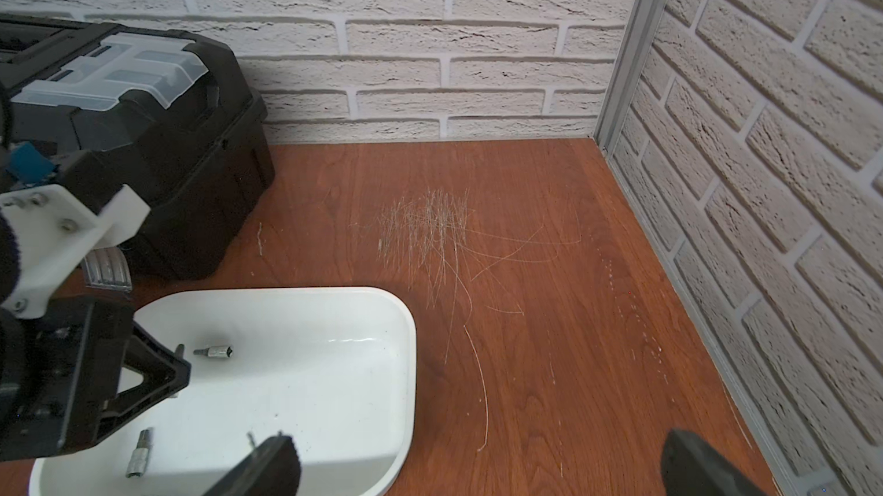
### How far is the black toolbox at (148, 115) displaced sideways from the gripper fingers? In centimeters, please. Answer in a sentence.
The sideways correction needed to align the end effector with the black toolbox at (148, 115) is 28.7 centimeters to the left.

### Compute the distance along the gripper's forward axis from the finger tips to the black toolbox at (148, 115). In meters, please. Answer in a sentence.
Counting only the direction the gripper points, the black toolbox at (148, 115) is ahead of the jaw tips by 0.274 meters.

